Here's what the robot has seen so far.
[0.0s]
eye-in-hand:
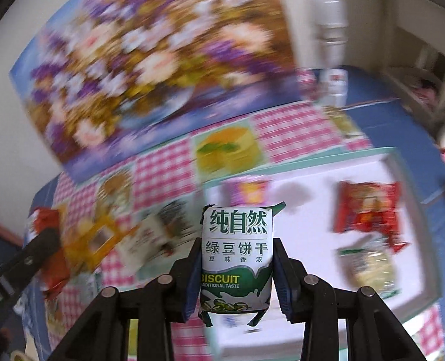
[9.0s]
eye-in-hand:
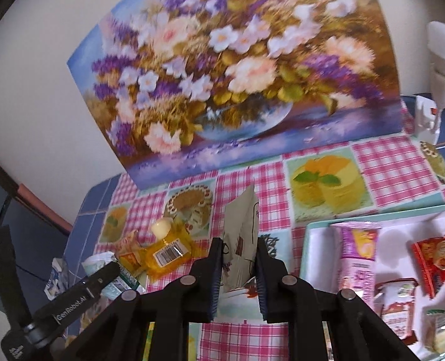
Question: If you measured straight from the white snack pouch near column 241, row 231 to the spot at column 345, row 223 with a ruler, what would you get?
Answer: ~14.0 cm

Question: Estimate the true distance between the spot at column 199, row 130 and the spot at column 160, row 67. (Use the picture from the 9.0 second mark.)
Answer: ~13.3 cm

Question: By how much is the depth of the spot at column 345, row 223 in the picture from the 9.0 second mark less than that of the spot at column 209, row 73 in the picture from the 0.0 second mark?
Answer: 12.1 cm

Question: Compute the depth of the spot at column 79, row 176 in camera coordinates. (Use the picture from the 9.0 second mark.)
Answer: ~67.2 cm

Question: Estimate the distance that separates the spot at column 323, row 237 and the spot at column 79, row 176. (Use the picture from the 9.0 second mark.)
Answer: ~88.0 cm

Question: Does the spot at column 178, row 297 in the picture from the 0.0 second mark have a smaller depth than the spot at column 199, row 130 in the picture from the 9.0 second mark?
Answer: Yep

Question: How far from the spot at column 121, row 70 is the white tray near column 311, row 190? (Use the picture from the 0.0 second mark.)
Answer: ~36.5 cm

